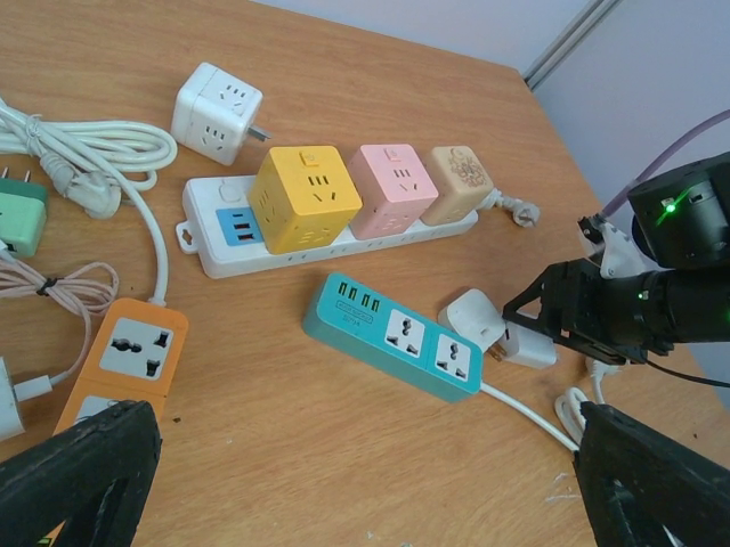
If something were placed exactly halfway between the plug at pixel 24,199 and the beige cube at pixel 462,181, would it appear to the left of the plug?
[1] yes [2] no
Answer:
[2]
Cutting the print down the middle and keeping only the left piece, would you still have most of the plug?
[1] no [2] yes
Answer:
[2]
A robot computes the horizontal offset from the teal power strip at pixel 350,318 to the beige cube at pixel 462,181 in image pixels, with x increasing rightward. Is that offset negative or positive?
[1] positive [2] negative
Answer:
[1]
